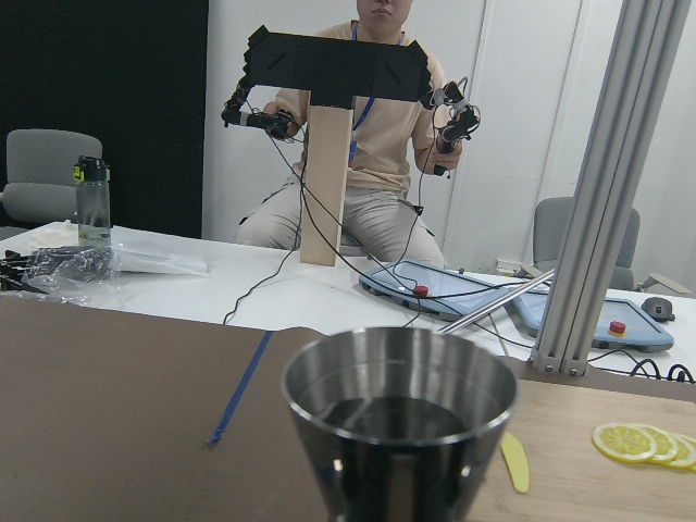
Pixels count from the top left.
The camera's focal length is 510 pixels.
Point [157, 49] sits 2.28 metres from the camera.
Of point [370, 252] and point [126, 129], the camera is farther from point [126, 129].
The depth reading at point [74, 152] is 2.29 metres.
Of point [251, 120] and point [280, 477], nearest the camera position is point [280, 477].
